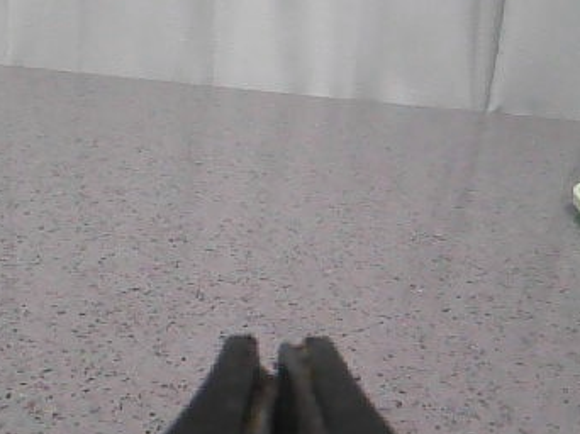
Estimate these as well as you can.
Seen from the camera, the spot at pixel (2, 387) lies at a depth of 29 centimetres.
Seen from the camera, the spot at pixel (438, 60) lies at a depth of 76 centimetres.
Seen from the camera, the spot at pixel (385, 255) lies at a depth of 43 centimetres.
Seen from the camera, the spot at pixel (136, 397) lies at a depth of 29 centimetres.
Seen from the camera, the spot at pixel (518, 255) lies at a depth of 45 centimetres.
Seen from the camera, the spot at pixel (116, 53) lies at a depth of 75 centimetres.
